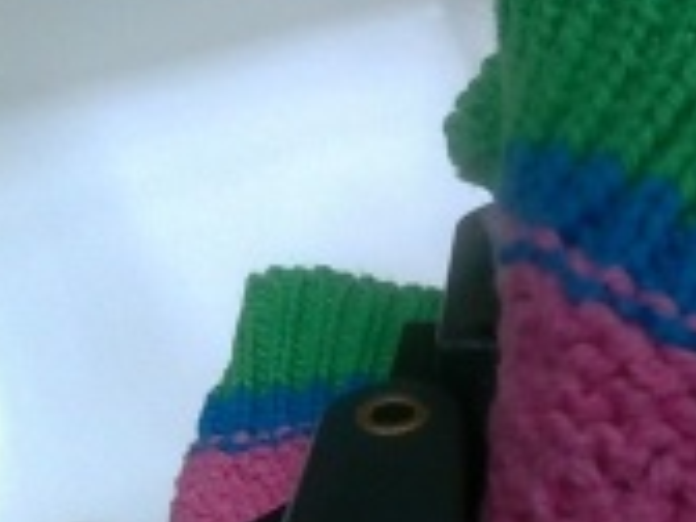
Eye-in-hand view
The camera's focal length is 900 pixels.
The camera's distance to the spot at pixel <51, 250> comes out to 30cm.
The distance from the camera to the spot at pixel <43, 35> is 30cm.
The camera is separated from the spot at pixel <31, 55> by 30cm.
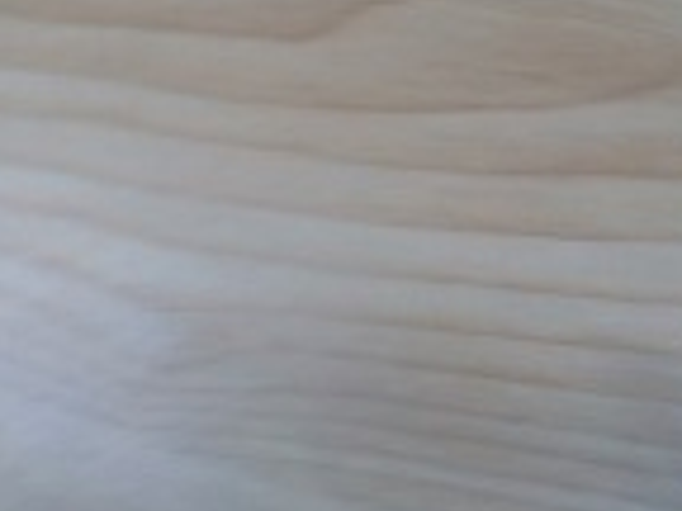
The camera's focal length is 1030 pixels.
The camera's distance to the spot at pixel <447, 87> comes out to 16cm.
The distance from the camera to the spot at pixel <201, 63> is 17cm.
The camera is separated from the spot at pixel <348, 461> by 12cm.
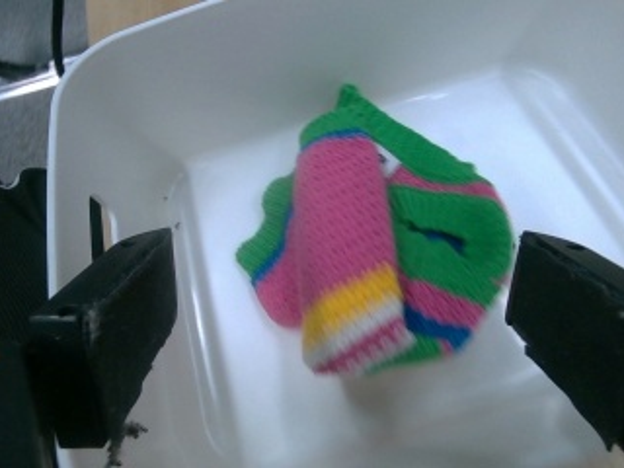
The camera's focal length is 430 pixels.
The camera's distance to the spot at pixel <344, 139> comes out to 20cm.
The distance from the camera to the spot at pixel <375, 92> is 26cm.
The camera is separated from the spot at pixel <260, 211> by 24cm.
